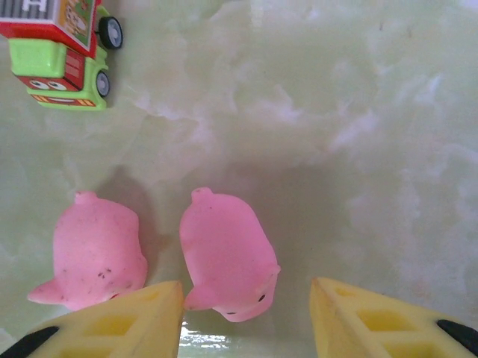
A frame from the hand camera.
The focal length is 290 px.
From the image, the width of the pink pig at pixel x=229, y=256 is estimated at 3 cm.
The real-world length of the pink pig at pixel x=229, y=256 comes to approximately 5 cm.
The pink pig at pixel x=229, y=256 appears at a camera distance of 10 cm.
